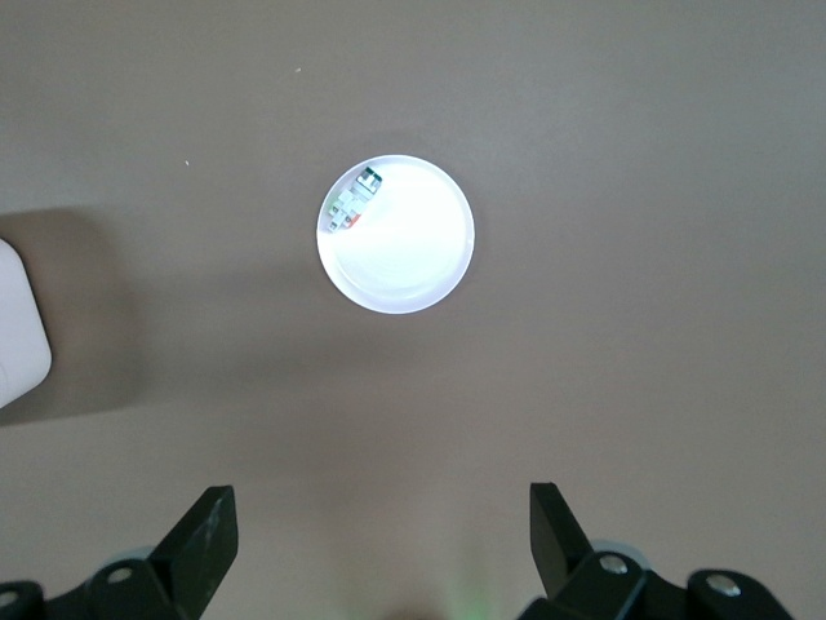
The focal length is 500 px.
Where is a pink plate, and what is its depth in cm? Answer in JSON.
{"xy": [413, 252], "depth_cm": 60.6}
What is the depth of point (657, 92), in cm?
57.5
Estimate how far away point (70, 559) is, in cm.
69.2
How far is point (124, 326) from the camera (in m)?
0.621
